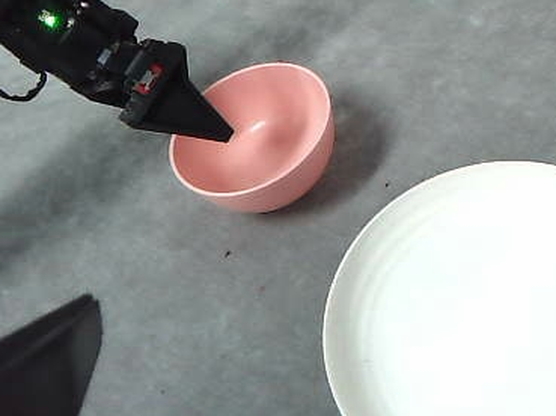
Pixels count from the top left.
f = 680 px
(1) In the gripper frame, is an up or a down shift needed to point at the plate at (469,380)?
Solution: down
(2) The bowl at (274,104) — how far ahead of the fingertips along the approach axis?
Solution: 39.9 cm
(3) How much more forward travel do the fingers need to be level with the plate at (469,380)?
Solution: 19.5 cm
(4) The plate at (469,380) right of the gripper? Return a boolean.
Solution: true
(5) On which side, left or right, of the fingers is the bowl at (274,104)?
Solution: left
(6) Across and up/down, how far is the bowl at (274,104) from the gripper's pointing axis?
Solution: 5.8 cm left and 8.4 cm down
